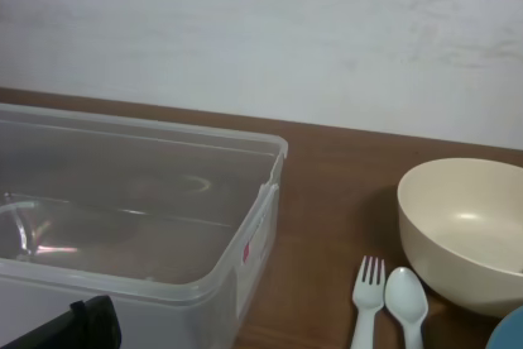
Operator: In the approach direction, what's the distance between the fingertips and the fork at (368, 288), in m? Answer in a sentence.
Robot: Along where the gripper points, the separation between its tips and the fork at (368, 288) is 0.188 metres.
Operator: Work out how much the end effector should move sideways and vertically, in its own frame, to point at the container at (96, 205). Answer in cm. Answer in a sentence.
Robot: It's 22.7 centimetres to the left and 13.7 centimetres down in the gripper's frame.
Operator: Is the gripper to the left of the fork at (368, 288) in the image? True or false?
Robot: True.
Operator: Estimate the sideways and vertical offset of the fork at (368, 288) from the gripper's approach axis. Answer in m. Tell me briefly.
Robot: Go 0.041 metres to the right and 0.154 metres down.
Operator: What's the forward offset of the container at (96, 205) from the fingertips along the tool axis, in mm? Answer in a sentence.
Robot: The container at (96, 205) lies ahead of the gripper tips, along the gripper axis, by 291 millimetres.
